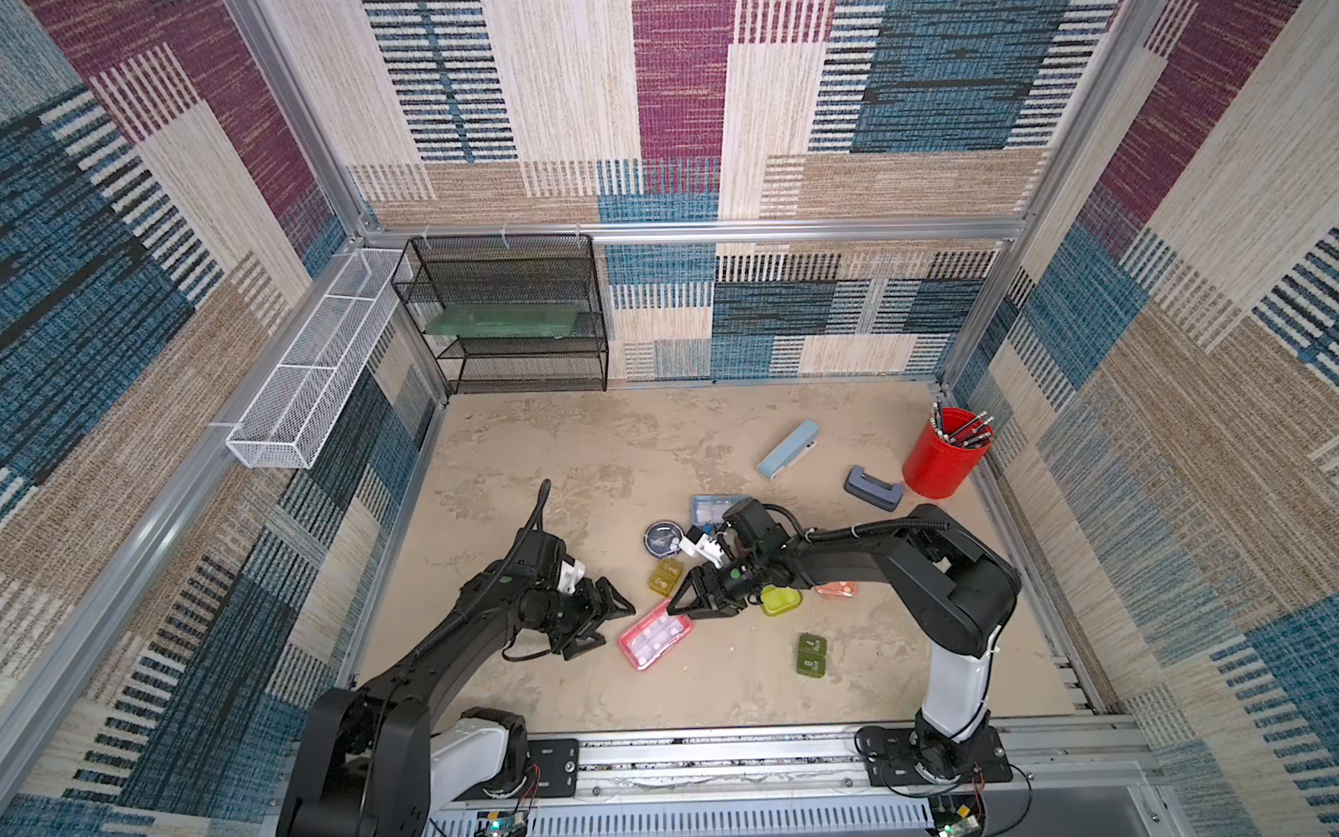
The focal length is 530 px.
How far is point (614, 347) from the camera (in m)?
1.189
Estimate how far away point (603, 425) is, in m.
1.172
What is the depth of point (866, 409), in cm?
119.5
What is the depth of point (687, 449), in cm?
111.5
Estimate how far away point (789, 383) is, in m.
1.255
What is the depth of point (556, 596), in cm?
74.2
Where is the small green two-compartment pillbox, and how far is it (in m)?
(810, 661), 0.817 m
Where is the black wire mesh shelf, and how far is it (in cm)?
(503, 318), 99.2 cm
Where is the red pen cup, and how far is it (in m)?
(954, 446), 0.916 m
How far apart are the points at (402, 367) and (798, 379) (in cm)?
88.5
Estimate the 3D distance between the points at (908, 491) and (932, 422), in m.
0.167
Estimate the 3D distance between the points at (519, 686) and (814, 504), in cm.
61.3
